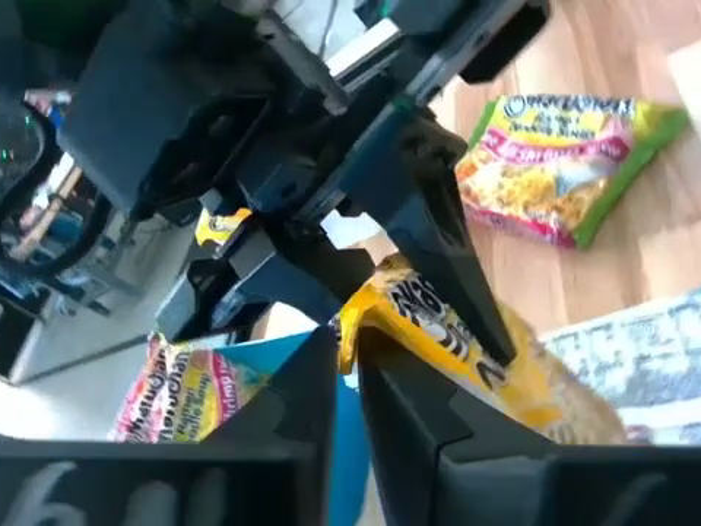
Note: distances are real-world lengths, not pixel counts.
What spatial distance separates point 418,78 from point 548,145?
0.721 feet

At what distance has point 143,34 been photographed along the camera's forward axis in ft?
0.388

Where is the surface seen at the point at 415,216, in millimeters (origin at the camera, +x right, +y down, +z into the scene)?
(20, -14, 150)

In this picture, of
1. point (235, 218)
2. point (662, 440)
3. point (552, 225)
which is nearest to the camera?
point (235, 218)

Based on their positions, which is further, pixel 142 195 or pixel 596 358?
pixel 596 358

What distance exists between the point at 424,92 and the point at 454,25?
0.070ft

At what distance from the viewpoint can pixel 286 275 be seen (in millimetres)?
164

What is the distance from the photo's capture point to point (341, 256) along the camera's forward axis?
18.6cm

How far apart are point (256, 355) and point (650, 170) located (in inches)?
11.97

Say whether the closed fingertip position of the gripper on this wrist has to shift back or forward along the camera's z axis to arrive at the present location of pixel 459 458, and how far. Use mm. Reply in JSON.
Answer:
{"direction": "back", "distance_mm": 54}

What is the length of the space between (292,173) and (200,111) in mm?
42

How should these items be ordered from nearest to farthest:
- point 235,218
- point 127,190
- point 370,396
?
point 370,396
point 127,190
point 235,218

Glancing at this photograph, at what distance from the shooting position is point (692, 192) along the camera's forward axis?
0.933 ft

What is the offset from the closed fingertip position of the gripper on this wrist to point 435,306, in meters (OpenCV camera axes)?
(0.025, -0.007, 0.034)

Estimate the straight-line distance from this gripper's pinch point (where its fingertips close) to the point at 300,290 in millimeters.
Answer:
60

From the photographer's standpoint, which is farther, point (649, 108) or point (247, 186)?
point (649, 108)

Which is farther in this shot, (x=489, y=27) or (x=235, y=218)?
(x=235, y=218)

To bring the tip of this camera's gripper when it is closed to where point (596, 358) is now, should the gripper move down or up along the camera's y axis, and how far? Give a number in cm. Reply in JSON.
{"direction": "down", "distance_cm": 2.7}

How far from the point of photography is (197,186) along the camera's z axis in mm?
157

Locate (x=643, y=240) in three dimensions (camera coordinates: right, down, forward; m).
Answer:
(0.169, -0.013, 0.288)

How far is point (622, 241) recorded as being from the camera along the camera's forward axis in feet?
0.974

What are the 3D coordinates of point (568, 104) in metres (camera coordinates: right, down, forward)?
(0.153, -0.112, 0.348)

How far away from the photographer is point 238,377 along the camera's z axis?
0.384 metres

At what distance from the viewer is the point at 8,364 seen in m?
3.576

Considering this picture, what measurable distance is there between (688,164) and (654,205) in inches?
1.21

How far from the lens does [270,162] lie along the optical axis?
160mm

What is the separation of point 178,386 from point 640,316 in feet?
0.984
